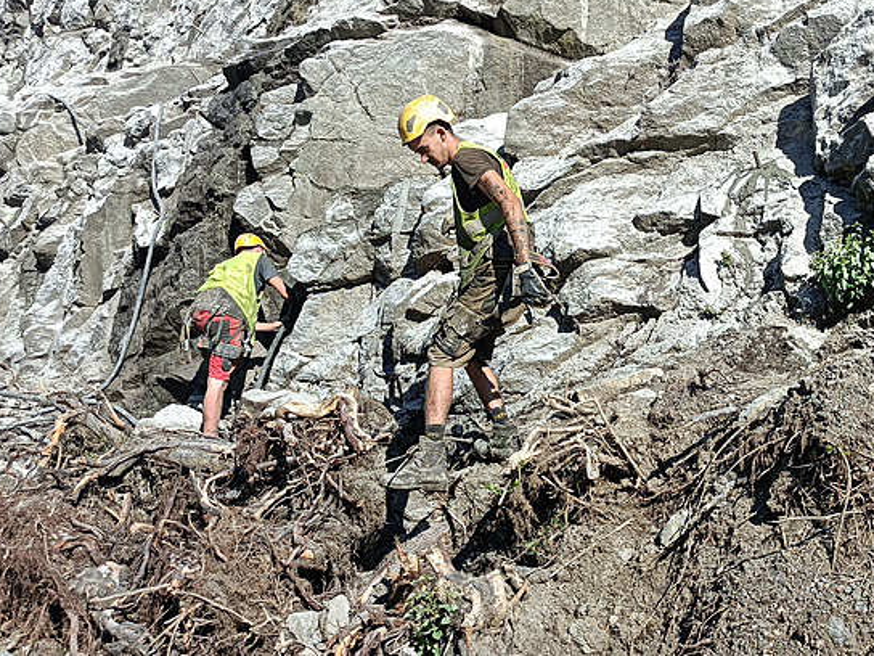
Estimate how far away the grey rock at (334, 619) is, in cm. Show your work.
Endpoints: (335, 596), (332, 638)
Physical size ≈ 26.3 cm
Apparent size = √((335 - 332)² + (638 - 596)²) = 42 px
Focal length ≈ 860 px
Distance = focal length · physical size / apparent size = 860 · 26.3 / 42 = 538.5 cm
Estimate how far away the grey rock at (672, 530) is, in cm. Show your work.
Endpoints: (688, 510), (660, 546)
Physical size ≈ 23.7 cm
Apparent size = √((688 - 660)² + (546 - 510)²) = 46 px
Distance = focal length · physical size / apparent size = 860 · 23.7 / 46 = 443.1 cm
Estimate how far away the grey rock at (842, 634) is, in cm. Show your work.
Endpoints: (831, 616), (850, 648)
Physical size ≈ 15.0 cm
Apparent size = √((850 - 831)² + (648 - 616)²) = 37 px
Distance = focal length · physical size / apparent size = 860 · 15.0 / 37 = 348.6 cm
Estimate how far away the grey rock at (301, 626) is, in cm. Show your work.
Endpoints: (285, 626), (319, 626)
Physical size ≈ 21.9 cm
Apparent size = 319 - 285 = 34 px
Distance = focal length · physical size / apparent size = 860 · 21.9 / 34 = 553.9 cm
